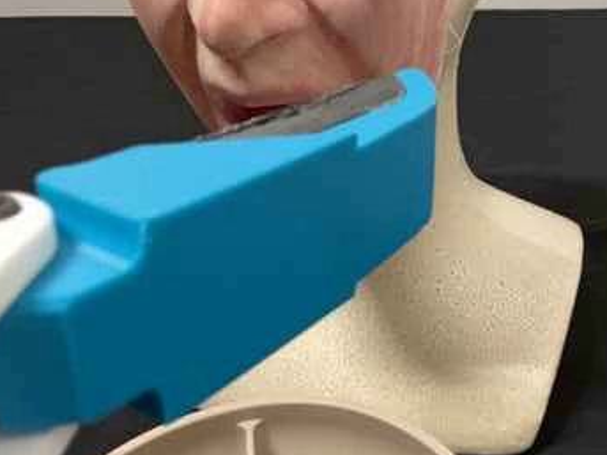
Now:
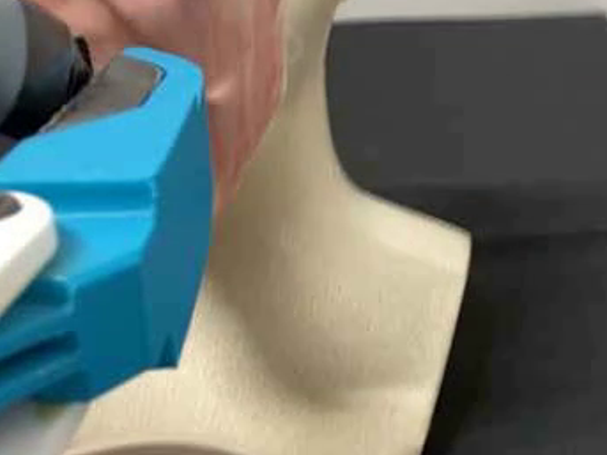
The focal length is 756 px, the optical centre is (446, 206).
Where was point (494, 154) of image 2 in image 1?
[590, 146]
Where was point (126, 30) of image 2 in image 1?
[320, 25]
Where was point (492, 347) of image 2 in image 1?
[599, 334]
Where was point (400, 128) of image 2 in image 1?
[495, 118]
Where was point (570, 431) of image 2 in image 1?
out of view
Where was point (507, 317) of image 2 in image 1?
out of view
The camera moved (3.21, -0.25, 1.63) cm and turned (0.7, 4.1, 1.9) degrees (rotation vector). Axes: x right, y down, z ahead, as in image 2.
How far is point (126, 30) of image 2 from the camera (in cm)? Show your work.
Same point in image 1: (320, 25)
Lens distortion: small
With the camera's turn undone = (320, 25) rotated by (-0.7, -4.1, -1.9) degrees = (258, 37)
Parallax in x = 258 - 126 = 132 px
Pixels from centre = 258 - 446 = -188 px
Depth = (focal length × move right - pixels from centre × move ahead) / parallax = (756 × 3.21 - (-188) × 1.63) / 132 = (2426.76 - (-306.44)) / 132 = 2733.2 / 132 = 20.7 cm
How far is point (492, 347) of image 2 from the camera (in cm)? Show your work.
Same point in image 1: (599, 334)
Lens distortion: small
With the camera's turn undone = (599, 334) rotated by (-0.7, -4.1, -1.9) degrees = (548, 338)
Parallax in x = 548 - 492 = 56 px
Pixels from centre = 548 - 446 = 102 px
Depth = (focal length × move right - pixels from centre × move ahead) / parallax = (756 × 3.21 - 102 × 1.63) / 56 = (2426.76 - 166.26) / 56 = 2260.5 / 56 = 40.4 cm
